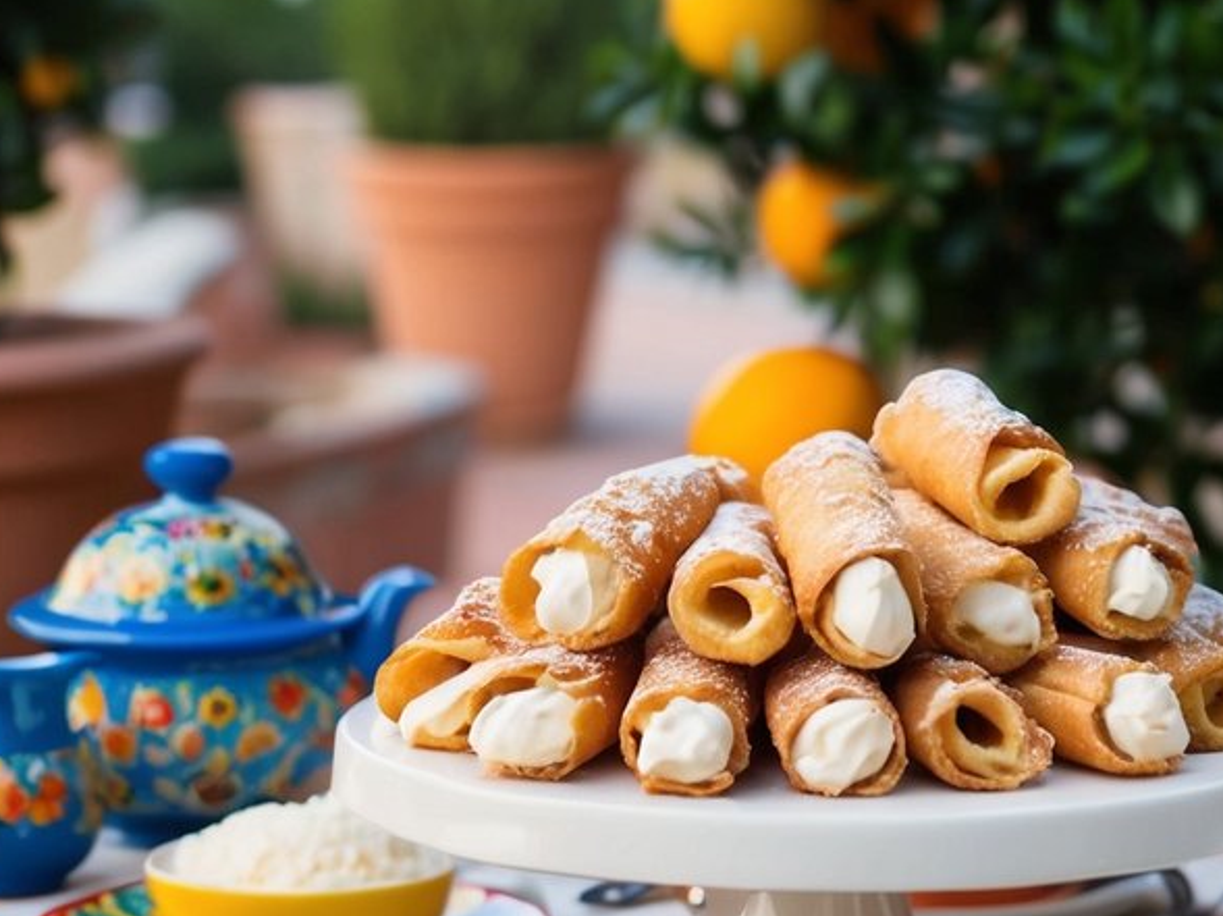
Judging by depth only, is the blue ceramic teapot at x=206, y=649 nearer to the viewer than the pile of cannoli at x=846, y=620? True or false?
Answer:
false
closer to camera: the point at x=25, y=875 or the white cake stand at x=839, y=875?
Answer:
the white cake stand at x=839, y=875
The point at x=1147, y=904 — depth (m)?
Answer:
approx. 1.882 metres
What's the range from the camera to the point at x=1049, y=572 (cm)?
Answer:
approx. 159.3 centimetres
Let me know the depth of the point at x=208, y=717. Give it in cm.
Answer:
approx. 192.3 centimetres
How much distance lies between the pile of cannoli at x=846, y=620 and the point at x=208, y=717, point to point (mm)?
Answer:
approx. 491 millimetres
